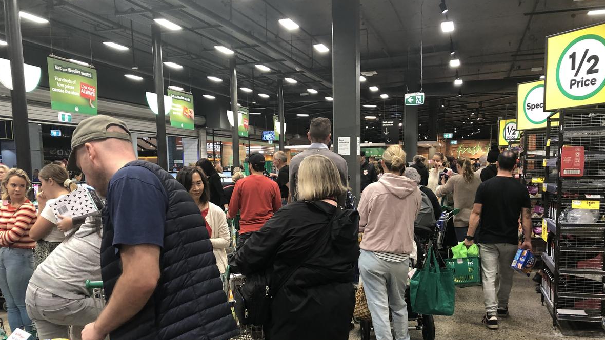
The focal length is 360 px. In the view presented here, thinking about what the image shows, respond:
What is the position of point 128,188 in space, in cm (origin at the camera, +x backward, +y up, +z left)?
(-131, -7, 63)

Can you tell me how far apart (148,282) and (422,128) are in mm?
39462

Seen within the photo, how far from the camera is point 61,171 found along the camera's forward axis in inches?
132

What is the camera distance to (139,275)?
1.28m

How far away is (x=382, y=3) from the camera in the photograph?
9.20m

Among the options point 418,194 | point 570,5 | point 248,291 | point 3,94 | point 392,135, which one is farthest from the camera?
point 392,135

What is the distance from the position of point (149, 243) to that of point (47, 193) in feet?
8.79

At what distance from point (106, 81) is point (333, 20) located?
1068cm

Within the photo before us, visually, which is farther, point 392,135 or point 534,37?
point 392,135

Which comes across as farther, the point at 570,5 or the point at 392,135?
the point at 392,135

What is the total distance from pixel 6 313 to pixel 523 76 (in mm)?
19307

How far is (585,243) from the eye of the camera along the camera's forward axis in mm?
3678

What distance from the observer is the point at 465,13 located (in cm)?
971

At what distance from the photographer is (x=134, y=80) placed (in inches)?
592

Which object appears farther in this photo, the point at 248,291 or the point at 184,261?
the point at 248,291

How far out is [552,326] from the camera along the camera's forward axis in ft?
12.4

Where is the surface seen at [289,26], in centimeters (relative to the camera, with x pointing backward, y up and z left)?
(-875, 350, 30)

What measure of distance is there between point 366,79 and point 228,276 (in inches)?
644

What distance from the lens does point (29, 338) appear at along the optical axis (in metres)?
1.59

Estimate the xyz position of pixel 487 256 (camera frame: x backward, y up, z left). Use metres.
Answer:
(-3.86, -0.95, -2.03)

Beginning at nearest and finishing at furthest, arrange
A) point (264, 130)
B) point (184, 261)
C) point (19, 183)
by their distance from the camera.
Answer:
point (184, 261), point (19, 183), point (264, 130)

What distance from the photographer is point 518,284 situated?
5124mm

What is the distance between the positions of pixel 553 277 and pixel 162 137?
32.1 feet
